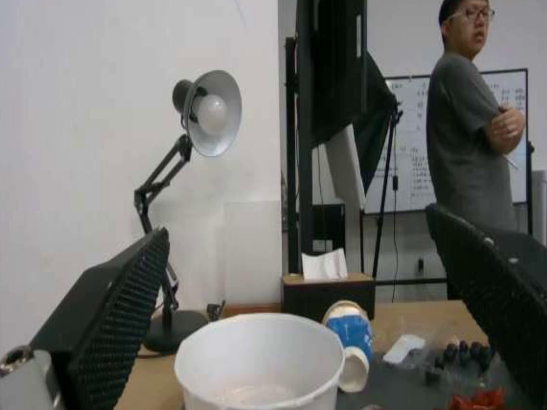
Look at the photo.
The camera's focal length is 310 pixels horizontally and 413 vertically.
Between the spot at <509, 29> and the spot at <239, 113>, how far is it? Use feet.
10.5 ft
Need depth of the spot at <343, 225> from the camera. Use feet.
9.4 ft
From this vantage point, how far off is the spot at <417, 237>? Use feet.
9.8 ft
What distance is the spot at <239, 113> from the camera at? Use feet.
1.9 ft
